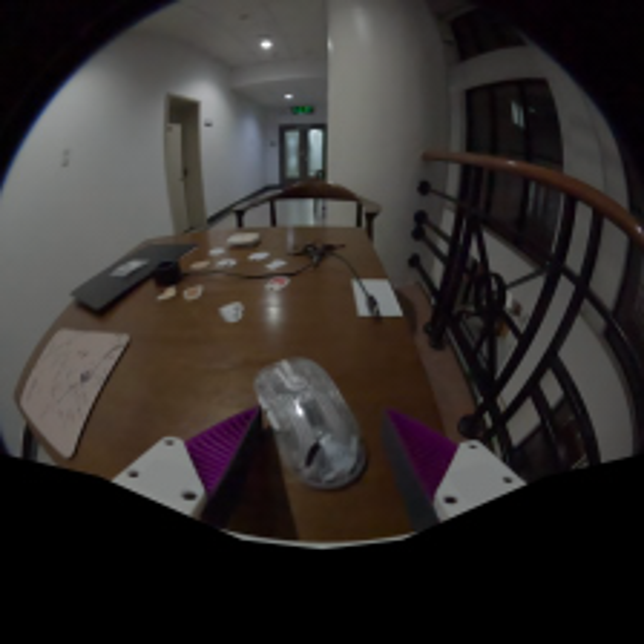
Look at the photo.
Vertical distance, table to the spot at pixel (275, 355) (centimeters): 0.0
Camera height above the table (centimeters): 18.9
